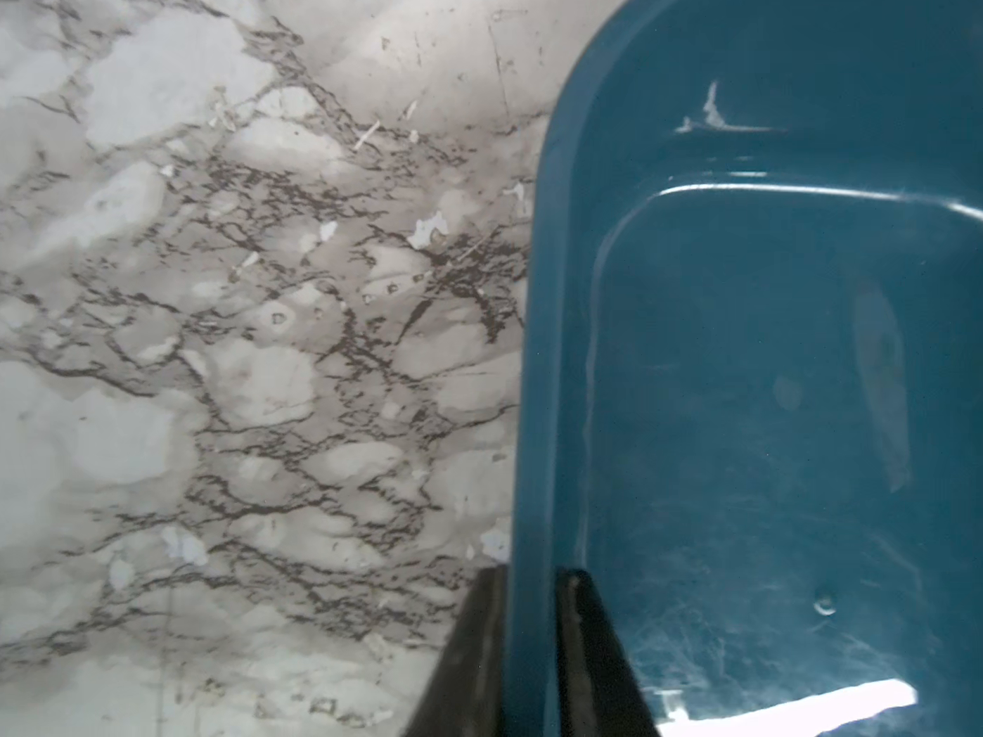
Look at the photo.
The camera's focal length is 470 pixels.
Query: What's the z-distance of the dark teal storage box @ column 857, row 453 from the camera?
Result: Seen from the camera, the dark teal storage box lies at a depth of 12.7 cm.
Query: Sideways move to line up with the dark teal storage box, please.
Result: To line the gripper up with the dark teal storage box, it needs to move 8.8 cm to the right.
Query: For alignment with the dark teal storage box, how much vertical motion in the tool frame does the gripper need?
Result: In the tool frame, the up-or-down offset from the tool line to the dark teal storage box is 0.2 cm up.
